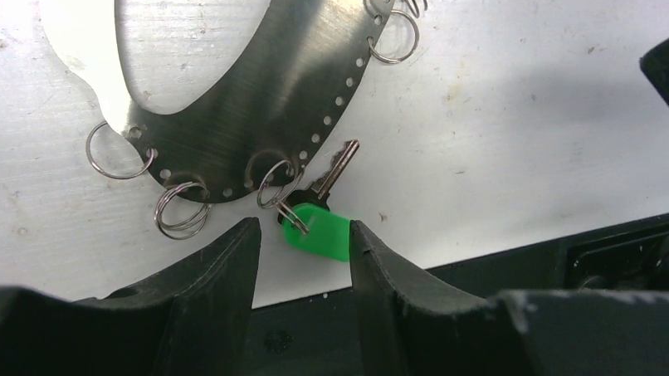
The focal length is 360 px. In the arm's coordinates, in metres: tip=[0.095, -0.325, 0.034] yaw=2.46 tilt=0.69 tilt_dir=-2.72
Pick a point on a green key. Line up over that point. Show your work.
Green key: pixel (325, 241)
Spot straight below the gripper: (289, 205)
Gap right in the picture ~ 0.018 m
Gap up in the picture ~ -0.020 m
Picture right, in the arm's axes = (cos(yaw), sin(yaw)) = (cos(2.46), sin(2.46)) = (-0.777, 0.630)
Picture up, in the arm's axes = (-sin(yaw), cos(yaw)) = (-0.630, -0.777)
Move = gap right * picture right + gap up * picture up = 0.018 * (-0.777, 0.630) + (-0.020) * (-0.630, -0.777) = (-0.001, 0.027) m
Target = tip + move = (0.095, -0.325) + (-0.001, 0.027) = (0.094, -0.298) m
Distance to move = sqrt((-0.001)**2 + 0.027**2) = 0.027 m
Lined up to begin with (within 0.02 m)? 0.027 >= 0.02, so no
